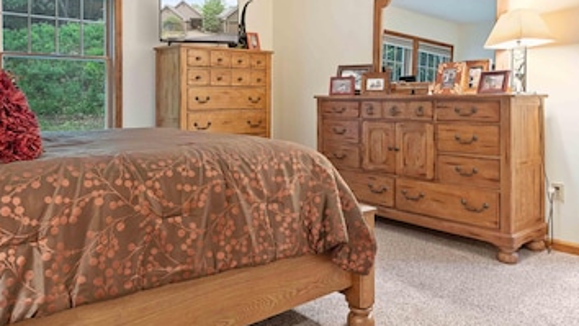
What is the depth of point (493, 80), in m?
2.996
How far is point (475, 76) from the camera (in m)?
3.191
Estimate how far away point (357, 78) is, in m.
4.242
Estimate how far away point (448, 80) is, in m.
3.283
